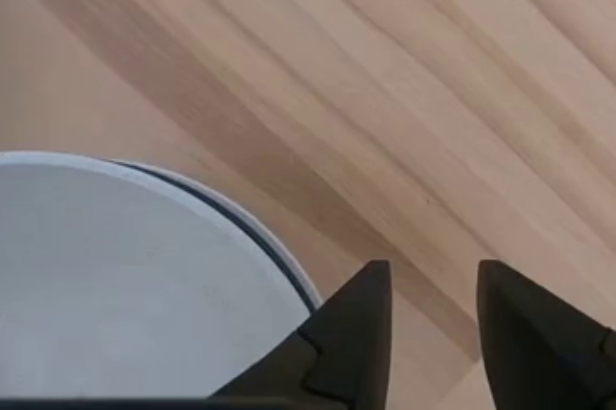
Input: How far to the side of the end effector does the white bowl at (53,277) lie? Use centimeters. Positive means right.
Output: -10.1
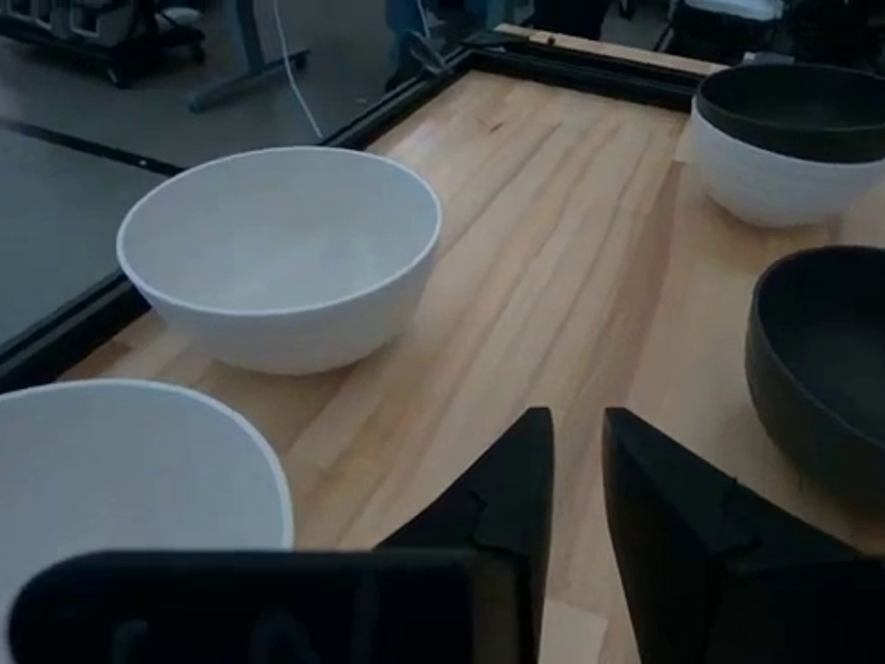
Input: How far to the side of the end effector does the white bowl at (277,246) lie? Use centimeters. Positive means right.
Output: -16.1
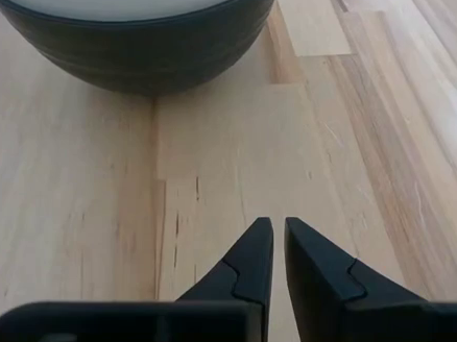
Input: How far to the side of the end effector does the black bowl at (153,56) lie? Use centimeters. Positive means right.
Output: -5.4
